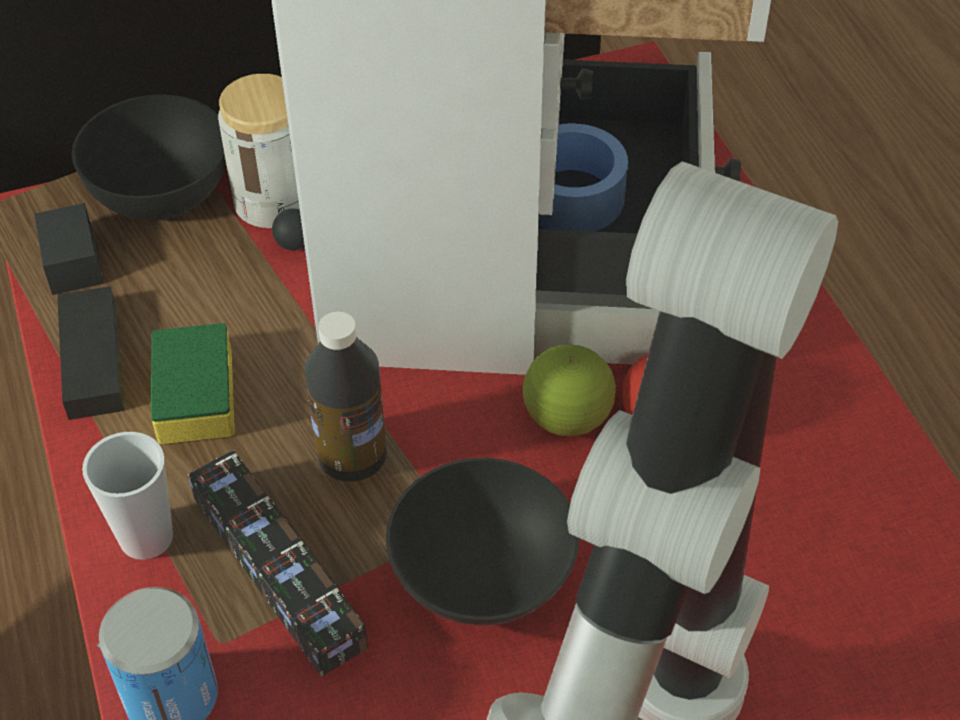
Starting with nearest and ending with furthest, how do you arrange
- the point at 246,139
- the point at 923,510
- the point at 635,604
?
the point at 635,604
the point at 923,510
the point at 246,139

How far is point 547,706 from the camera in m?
0.84

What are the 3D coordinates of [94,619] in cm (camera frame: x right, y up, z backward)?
(-32.1, -21.6, -125.0)

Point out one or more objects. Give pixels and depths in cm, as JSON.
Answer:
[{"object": "cup", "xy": [140, 508], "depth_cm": 122.1}, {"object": "block", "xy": [89, 353], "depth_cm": 140.3}]

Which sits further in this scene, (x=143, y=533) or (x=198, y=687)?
(x=143, y=533)

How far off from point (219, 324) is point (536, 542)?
371 mm

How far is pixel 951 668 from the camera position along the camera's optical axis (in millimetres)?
1215

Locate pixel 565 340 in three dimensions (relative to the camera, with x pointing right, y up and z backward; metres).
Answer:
(0.080, 0.018, -1.397)

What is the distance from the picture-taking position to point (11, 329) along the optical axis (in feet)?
8.69

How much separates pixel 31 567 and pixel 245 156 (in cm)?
110.9

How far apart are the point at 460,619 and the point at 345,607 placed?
9.5cm

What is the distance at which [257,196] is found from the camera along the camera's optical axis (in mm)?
1507

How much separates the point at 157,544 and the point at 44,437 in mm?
180

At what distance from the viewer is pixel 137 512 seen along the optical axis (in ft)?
4.02

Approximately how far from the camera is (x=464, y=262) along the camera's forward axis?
51.52 inches

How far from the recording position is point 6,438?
2.49 metres

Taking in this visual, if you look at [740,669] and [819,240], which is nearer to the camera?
[819,240]

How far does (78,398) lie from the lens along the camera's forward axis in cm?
136.8
